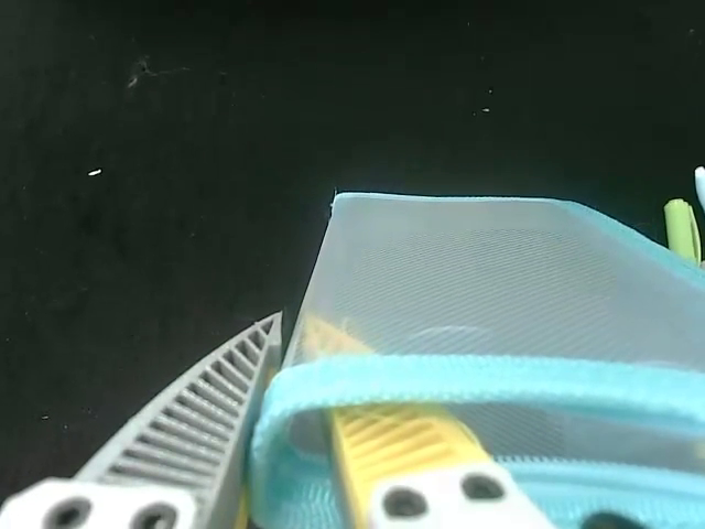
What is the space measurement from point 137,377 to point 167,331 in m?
0.027

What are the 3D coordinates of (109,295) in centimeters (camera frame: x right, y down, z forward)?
(-11.8, 1.9, 25.8)

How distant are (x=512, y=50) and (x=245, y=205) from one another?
6.46 inches

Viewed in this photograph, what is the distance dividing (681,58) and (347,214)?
0.649ft

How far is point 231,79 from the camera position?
26.8 centimetres

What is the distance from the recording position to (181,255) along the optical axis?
259 millimetres

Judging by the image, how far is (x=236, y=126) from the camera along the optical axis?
0.872 feet

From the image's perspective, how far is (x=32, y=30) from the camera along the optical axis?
10.75 inches

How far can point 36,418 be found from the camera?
0.828 ft

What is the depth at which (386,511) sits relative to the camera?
7.2 centimetres

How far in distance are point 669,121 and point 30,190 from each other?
1.103 ft

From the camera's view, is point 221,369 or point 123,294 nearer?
point 221,369

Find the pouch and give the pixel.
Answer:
(496, 277)

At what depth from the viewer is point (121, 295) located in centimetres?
25.7

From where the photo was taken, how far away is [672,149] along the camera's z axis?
26.1 cm

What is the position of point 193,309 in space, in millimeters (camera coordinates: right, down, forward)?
(-75, 26, 256)

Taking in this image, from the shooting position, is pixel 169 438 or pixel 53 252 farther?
pixel 53 252
